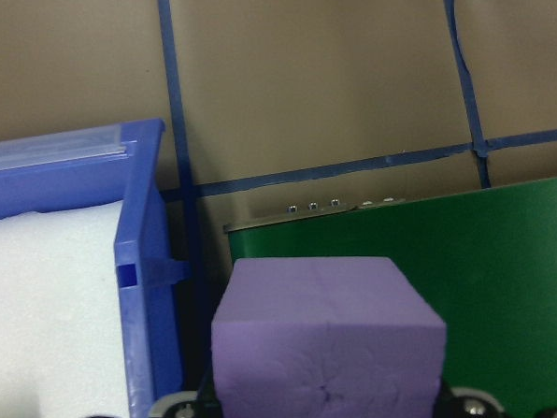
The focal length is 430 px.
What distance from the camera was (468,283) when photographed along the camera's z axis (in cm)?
26.5

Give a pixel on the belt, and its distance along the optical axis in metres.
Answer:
(503,265), 0.267 metres

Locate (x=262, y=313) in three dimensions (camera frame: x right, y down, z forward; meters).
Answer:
(-0.004, 0.028, 0.117)

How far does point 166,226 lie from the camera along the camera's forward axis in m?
0.311

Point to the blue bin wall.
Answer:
(142, 285)

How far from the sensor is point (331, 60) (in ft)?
1.068

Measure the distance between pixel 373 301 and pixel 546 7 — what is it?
0.341m

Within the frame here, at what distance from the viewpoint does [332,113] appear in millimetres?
322

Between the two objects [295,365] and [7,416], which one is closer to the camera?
[295,365]

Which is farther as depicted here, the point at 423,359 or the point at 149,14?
the point at 149,14

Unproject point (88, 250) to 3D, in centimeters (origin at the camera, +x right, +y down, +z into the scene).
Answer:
(-12.4, 2.7, 28.3)

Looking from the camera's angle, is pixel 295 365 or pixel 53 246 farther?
pixel 53 246

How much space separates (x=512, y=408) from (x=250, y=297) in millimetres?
221

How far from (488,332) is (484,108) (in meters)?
0.171

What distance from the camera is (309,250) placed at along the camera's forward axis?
0.864 ft

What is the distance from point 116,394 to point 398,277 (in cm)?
21.9

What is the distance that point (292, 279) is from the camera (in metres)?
0.141

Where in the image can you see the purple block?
(326, 345)

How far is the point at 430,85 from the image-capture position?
12.94 inches

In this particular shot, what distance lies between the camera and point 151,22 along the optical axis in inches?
12.60
